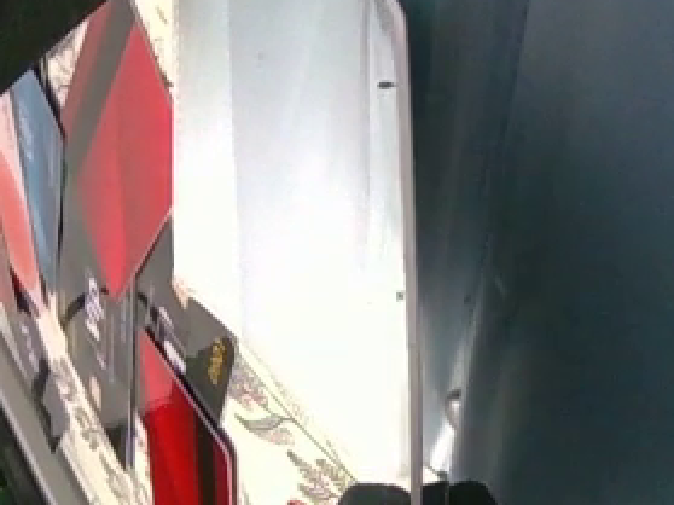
Point [368, 501] has a depth from the camera of 0.09m.
The camera's distance to point [520, 59] comes out to 0.11m.
Seen from the camera, point [467, 126] lies at a depth of 0.11m.
In this image, the depth of point [66, 134] is roughly 0.29m.
The distance separating point [368, 501] and point [66, 134] is roughly 0.22m.
The z-distance from the camera to point [465, 27] is 0.11m.
From the viewpoint of this photo, point [385, 281] is 0.13m away.
